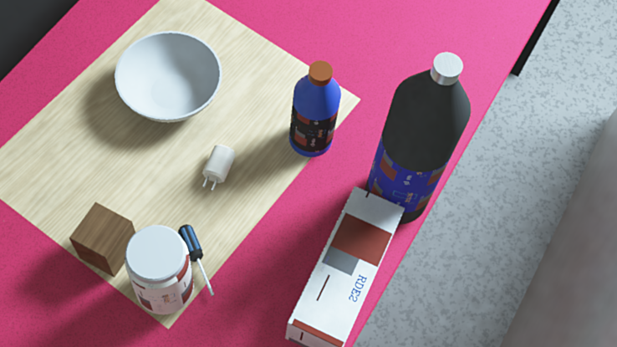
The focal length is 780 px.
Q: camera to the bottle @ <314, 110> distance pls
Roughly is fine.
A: around 0.98 meters
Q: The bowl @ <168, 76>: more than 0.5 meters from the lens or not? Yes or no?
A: yes
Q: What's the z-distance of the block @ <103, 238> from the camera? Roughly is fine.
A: around 0.94 meters
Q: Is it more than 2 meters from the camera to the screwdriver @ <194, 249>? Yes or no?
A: no
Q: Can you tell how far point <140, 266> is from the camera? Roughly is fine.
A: around 0.87 meters
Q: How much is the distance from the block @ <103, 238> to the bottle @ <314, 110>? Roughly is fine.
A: around 0.30 meters
